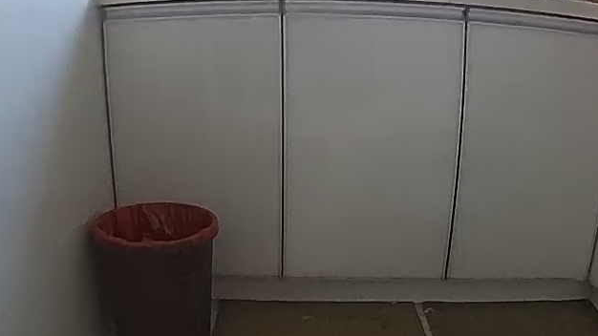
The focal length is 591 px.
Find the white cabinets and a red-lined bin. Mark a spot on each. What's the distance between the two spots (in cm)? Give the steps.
White cabinets: pixel (374, 142), depth ≈ 127.6 cm
Red-lined bin: pixel (155, 287), depth ≈ 114.1 cm
Difference across the image ≈ 55.4 cm
Depth difference = 127.6 - 114.1 = 13.5 cm
Total distance = sqrt(difference across the image^2 + depth difference^2) = sqrt(55.4^2 + 13.5^2) = 57.0 cm
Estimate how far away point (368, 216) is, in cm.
134.5
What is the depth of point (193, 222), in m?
1.290
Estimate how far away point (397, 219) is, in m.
1.340
